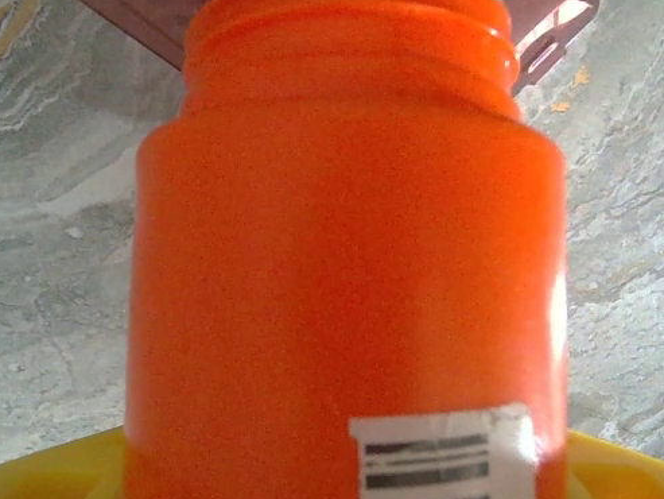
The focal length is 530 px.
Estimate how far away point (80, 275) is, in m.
0.114
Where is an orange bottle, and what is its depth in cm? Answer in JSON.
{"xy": [348, 368], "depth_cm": 5.2}
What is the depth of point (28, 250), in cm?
10.9
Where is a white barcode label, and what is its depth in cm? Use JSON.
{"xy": [449, 476], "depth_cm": 5.2}
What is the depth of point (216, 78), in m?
0.063
